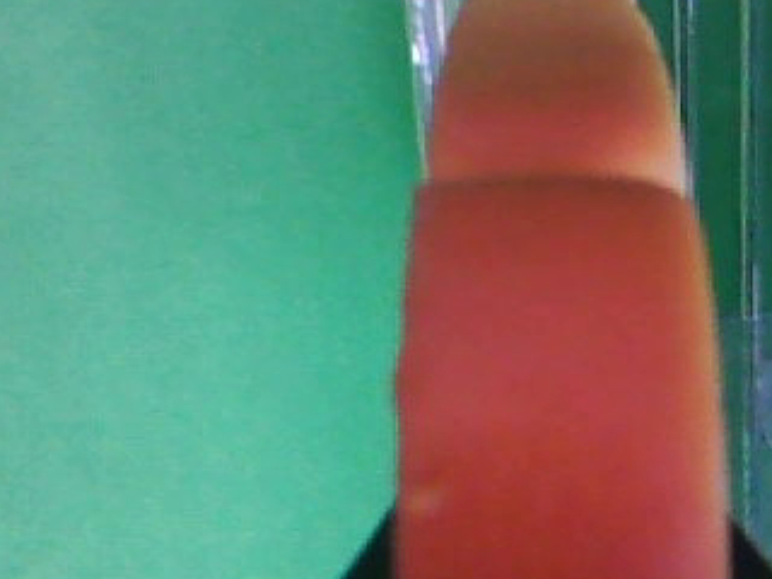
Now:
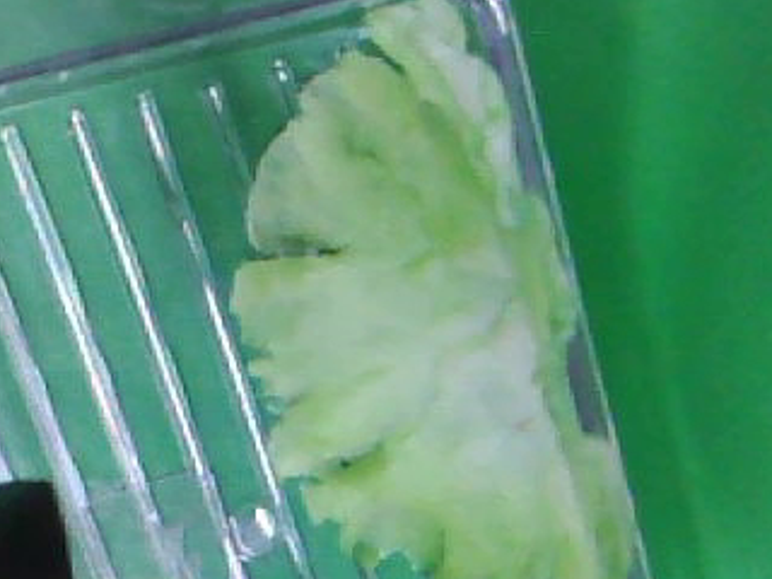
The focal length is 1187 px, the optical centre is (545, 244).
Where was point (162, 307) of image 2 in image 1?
out of view
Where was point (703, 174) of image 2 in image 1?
out of view
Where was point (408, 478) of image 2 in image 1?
out of view
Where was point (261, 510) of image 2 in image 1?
out of view
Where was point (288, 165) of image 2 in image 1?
out of view
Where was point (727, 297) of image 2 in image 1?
out of view
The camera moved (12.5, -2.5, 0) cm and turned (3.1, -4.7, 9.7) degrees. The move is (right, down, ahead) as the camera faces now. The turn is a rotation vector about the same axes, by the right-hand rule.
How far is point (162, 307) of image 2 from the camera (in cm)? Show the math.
Match in image 1: out of view, so can't triangulate
Depth by eye ≈ 19.5 cm
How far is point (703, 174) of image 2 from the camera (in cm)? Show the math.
Match in image 1: out of view, so can't triangulate
Depth by eye ≈ 18.8 cm
